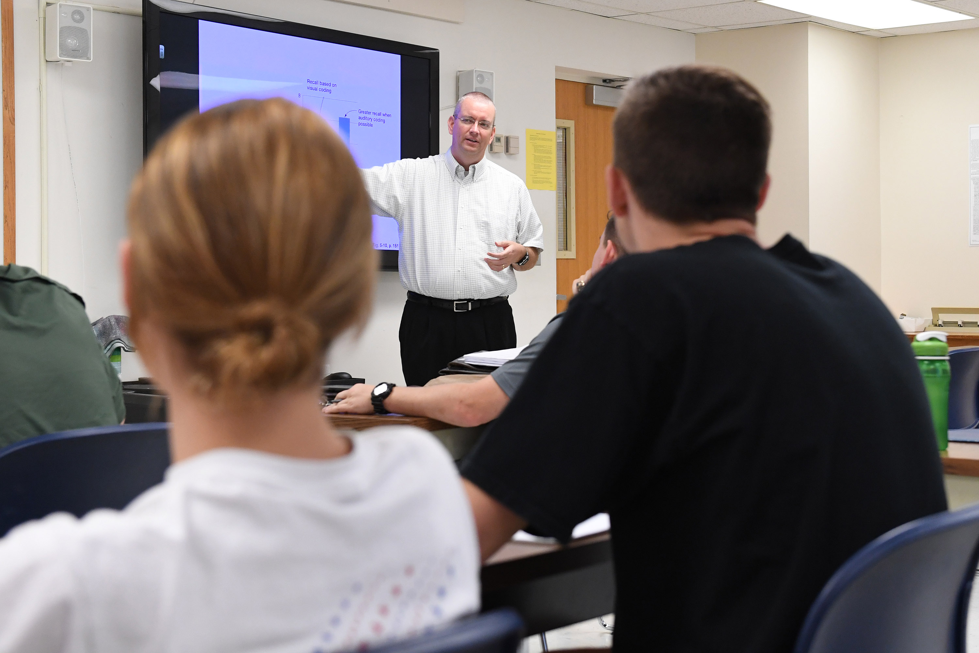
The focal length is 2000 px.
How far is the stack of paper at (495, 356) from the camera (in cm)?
553.2
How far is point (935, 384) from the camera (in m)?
5.064
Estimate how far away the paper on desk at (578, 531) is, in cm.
326.6
